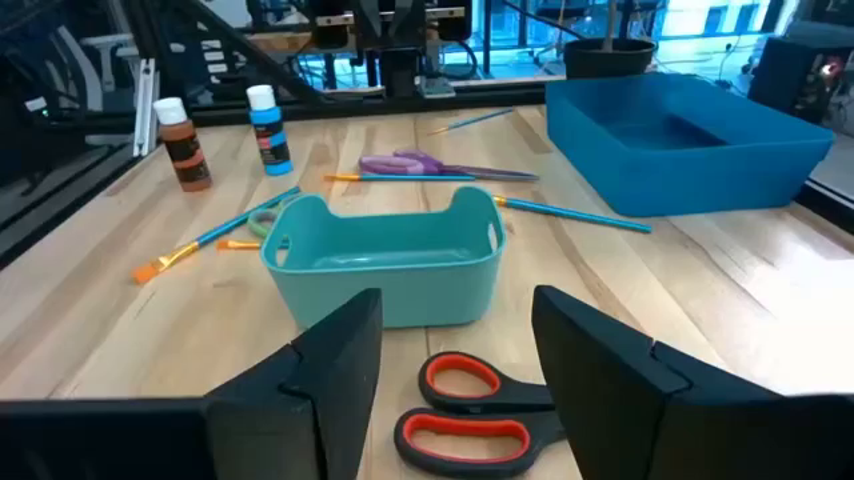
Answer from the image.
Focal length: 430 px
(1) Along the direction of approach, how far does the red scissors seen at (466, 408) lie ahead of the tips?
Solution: 8.6 cm
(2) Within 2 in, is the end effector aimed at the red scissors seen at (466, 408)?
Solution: no
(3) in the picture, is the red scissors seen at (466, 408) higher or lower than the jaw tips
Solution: lower
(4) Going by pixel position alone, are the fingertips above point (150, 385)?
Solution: yes
